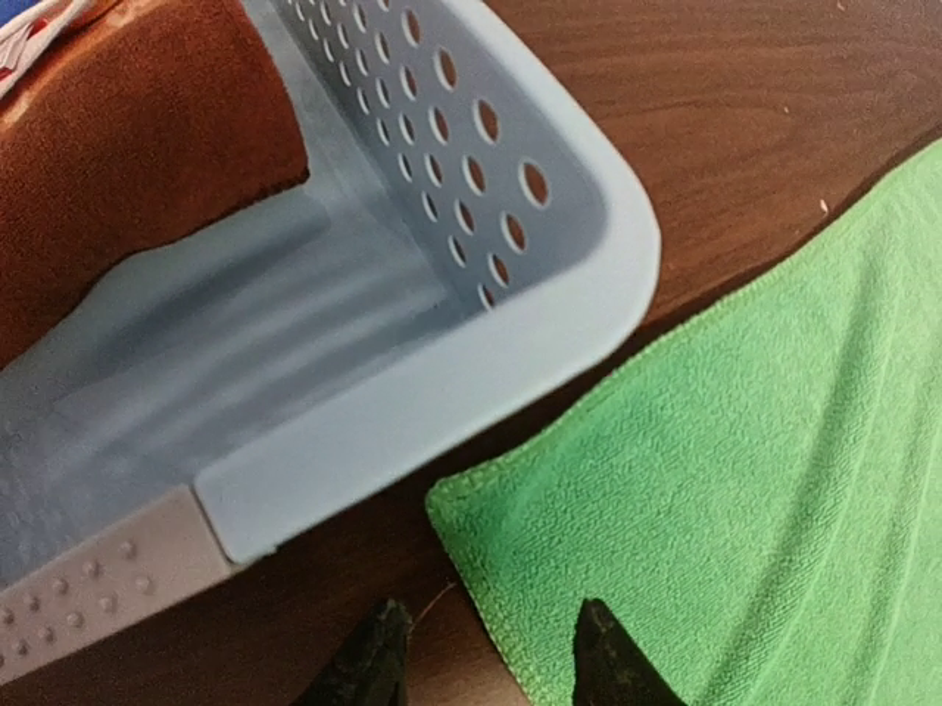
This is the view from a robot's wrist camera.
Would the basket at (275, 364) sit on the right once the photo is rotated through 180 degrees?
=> Yes
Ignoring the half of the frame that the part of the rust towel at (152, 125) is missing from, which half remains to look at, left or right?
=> Left
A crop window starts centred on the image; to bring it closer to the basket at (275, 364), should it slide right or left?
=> Left
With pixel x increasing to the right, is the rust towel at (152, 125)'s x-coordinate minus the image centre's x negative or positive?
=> Negative
